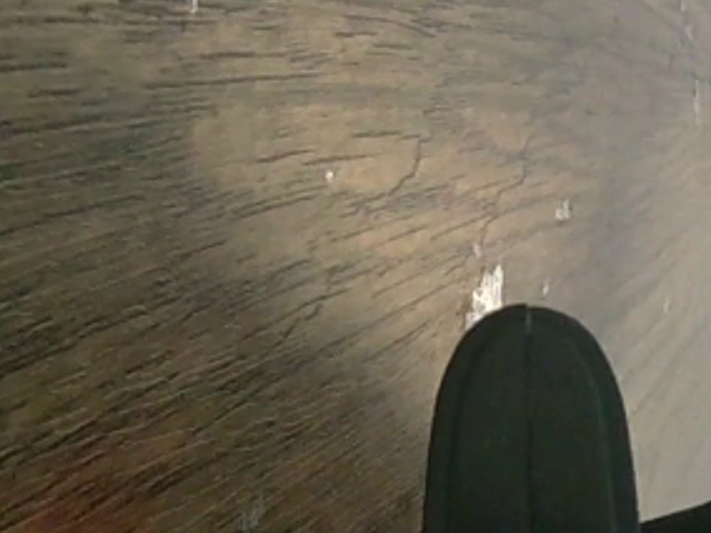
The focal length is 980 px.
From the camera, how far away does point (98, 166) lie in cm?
7.8

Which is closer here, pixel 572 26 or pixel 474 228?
pixel 474 228

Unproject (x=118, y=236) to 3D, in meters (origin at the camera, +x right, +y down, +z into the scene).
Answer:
(-0.018, -0.002, 0.080)

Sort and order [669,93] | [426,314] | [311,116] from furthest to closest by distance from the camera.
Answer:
[669,93] > [426,314] > [311,116]

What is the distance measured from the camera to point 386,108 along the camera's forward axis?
4.67 inches

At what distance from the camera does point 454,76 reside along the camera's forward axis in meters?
0.135

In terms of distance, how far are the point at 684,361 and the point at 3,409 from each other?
0.336m

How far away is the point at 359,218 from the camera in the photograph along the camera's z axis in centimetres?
11.6

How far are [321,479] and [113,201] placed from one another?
48mm

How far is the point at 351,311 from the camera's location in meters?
0.116

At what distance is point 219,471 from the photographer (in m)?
0.096

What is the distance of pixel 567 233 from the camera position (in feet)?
0.640

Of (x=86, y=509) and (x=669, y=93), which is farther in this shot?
(x=669, y=93)

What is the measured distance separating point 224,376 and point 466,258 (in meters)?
0.061

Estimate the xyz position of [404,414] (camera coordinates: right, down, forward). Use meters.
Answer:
(0.007, 0.020, 0.133)

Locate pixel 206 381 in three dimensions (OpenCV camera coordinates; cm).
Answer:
(-1.3, 1.0, 9.3)

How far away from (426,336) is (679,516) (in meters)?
0.078

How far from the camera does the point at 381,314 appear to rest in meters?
0.123

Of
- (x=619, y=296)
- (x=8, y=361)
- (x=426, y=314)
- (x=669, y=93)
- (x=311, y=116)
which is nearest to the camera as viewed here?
(x=8, y=361)

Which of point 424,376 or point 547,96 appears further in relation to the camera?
point 547,96

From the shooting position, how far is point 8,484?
0.242 ft

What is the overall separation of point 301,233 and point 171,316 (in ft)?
0.070

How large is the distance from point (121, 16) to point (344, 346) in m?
0.050
